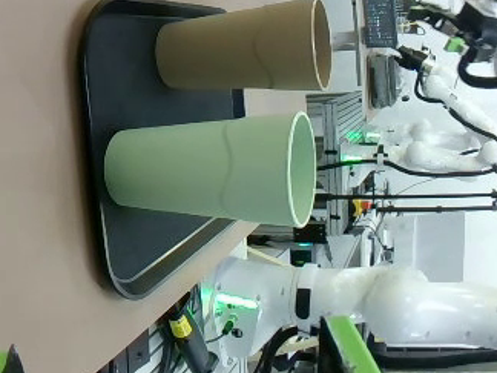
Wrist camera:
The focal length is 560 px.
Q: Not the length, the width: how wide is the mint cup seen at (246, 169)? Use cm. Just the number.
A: 7.1
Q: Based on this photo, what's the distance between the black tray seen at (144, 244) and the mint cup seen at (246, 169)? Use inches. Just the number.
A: 6.6
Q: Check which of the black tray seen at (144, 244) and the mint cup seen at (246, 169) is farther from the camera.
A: black tray
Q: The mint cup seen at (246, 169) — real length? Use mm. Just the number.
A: 173
